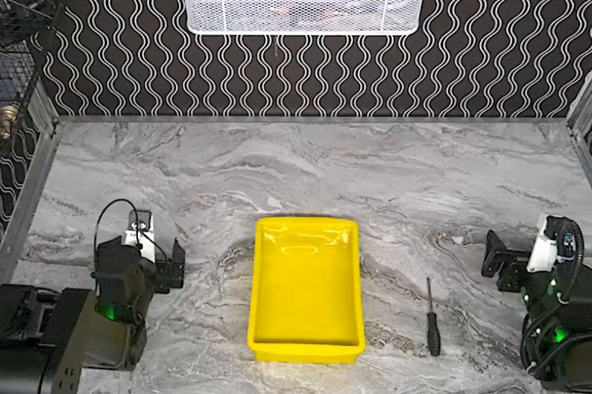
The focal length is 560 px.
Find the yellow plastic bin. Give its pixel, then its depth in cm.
(304, 306), 94.5 cm
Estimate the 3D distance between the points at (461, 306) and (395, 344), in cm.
13.9
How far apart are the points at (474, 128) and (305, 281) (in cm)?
52.4
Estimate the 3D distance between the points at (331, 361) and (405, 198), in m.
0.364
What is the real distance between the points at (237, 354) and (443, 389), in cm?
32.9
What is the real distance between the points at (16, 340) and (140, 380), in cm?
36.8
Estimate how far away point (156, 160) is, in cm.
115.8
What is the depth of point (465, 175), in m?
1.133
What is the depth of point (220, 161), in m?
1.155
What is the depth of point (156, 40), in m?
1.124
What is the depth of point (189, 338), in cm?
91.9
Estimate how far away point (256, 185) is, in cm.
112.2
